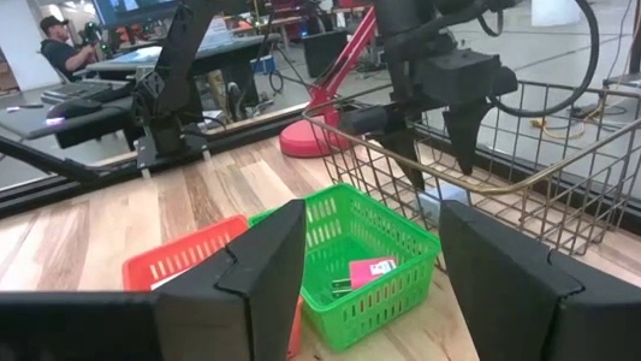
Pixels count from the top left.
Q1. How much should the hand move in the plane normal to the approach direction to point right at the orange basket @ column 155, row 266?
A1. 6.7 in left, then 6.4 in down

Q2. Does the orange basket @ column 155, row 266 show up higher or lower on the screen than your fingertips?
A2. Lower

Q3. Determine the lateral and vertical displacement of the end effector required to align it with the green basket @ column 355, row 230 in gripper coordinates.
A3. 0.3 in right, then 6.6 in down

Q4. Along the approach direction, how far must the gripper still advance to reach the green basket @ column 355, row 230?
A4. About 10.1 in

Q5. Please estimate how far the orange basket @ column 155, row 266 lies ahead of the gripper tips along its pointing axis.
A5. About 7.4 in

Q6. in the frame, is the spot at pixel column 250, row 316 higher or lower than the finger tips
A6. Lower

